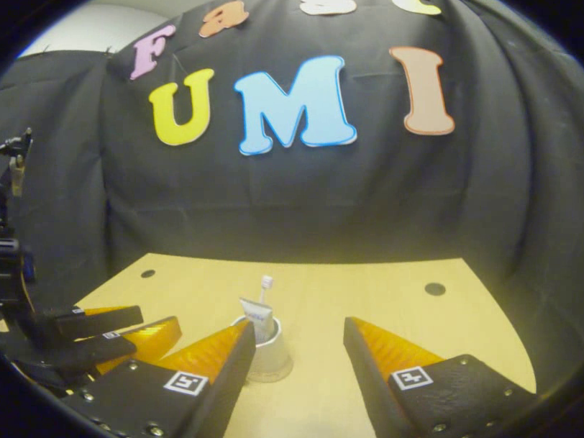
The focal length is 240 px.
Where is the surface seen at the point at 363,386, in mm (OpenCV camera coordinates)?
(34, 91, 79)

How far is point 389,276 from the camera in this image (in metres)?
0.52

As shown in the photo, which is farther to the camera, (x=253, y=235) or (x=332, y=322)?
(x=253, y=235)

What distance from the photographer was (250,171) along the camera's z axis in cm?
68.9

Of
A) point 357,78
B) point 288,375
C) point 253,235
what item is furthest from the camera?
point 253,235

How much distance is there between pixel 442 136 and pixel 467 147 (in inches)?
3.25

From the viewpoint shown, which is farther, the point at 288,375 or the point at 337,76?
the point at 337,76

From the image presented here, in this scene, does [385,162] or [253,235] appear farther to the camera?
[253,235]

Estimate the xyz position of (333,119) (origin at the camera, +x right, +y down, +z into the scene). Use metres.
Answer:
(0.107, -0.296, 0.548)

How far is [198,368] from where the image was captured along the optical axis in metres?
0.08

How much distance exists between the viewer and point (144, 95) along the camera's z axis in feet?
2.27

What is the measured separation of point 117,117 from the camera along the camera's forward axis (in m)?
0.75

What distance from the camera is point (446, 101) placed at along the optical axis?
434 mm

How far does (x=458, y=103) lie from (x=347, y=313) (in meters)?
0.67

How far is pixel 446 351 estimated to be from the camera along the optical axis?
0.853 ft

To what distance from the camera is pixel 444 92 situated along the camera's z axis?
0.43m

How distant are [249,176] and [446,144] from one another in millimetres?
582

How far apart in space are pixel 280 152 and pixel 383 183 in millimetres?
302

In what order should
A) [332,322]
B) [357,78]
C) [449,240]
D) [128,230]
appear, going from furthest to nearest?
[128,230] → [449,240] → [357,78] → [332,322]

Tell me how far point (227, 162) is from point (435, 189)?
625 mm

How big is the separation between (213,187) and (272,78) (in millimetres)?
446

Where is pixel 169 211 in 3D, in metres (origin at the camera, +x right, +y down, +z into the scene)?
(-0.482, -0.034, 0.817)

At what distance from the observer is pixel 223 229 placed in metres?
0.78
